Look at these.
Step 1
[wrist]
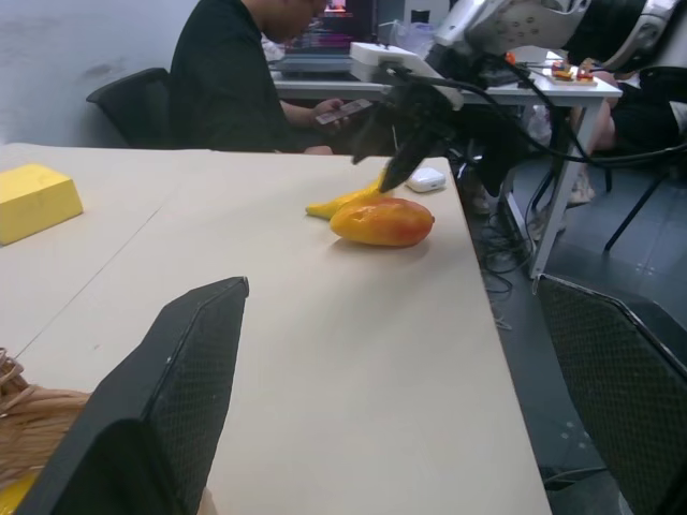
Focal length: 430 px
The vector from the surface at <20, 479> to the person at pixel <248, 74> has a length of 87.7 cm.
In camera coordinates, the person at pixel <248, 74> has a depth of 91.4 cm.
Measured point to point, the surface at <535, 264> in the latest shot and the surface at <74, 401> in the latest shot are 149.7 cm apart.
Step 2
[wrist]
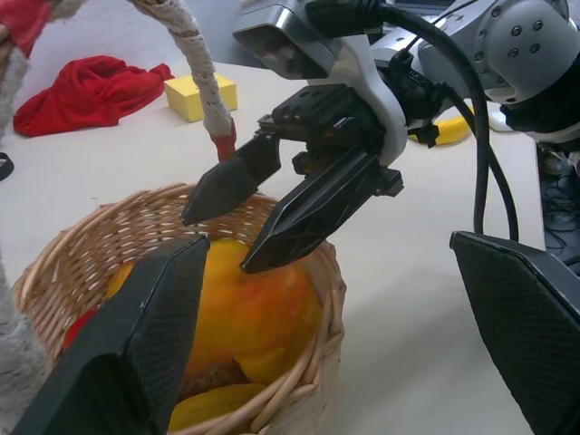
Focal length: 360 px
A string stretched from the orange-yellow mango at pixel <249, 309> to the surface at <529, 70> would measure 20.8 cm.
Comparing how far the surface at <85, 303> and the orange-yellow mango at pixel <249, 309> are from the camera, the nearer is the orange-yellow mango at pixel <249, 309>.
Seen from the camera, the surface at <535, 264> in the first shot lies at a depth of 145.7 cm.
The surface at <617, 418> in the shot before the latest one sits 7.3 cm from the camera.
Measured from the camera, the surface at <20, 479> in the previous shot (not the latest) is 19.7 cm away.
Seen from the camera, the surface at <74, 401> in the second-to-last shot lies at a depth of 17.8 cm.
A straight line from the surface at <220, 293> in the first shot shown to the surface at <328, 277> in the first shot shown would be 32.4 cm long.
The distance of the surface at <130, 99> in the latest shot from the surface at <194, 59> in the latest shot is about 56.9 cm.
